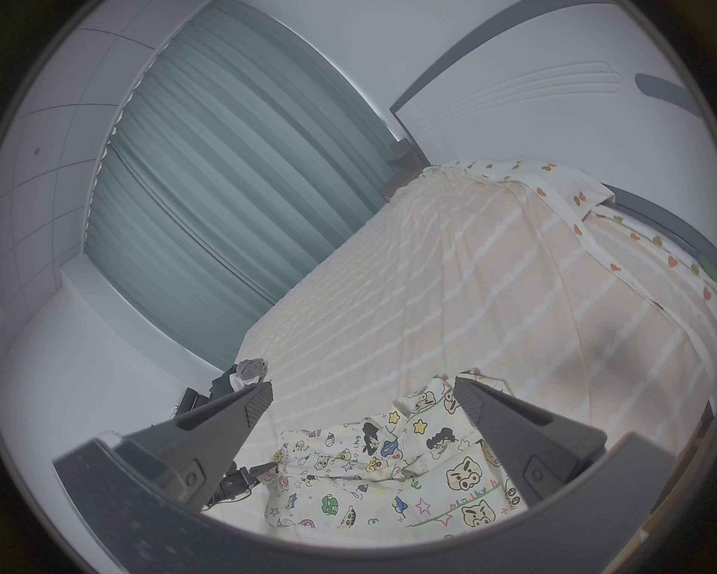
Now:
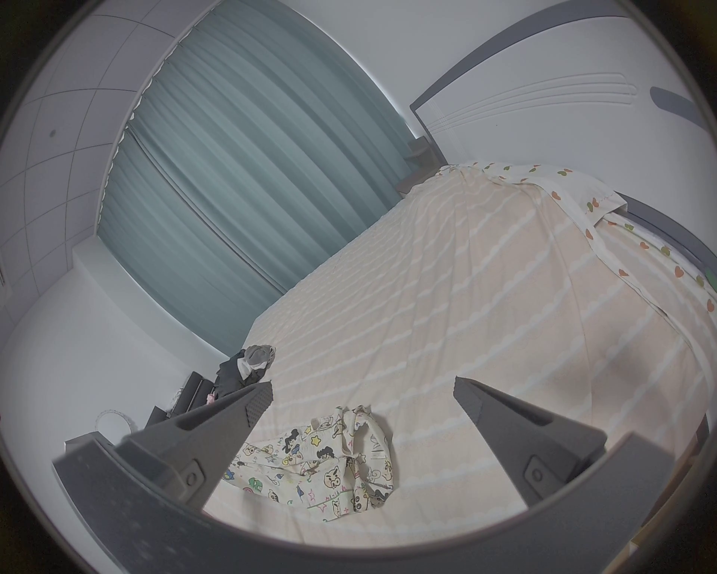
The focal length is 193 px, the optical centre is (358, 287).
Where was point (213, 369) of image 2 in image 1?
[207, 385]
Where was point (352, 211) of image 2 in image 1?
[338, 217]
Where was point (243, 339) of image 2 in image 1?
[235, 354]
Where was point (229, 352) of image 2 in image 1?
[223, 367]
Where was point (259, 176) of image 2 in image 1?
[242, 187]
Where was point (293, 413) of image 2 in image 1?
[288, 428]
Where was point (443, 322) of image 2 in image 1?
[433, 329]
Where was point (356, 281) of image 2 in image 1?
[345, 289]
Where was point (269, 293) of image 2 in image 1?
[259, 304]
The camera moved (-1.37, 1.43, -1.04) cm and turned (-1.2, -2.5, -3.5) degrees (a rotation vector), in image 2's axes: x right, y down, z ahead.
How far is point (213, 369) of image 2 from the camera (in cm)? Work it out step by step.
In image 1: (207, 385)
Lens distortion: too large to triangulate
Depth ≈ 213.6 cm
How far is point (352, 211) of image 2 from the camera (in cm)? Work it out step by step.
In image 1: (338, 217)
Lens distortion: small
Corrected for the turn = (338, 217) rotated by (1.2, 2.5, 3.5) degrees = (351, 212)
Shift in x = 351 - 352 = -1 px, too small to triangulate
Depth ≈ 147.8 cm
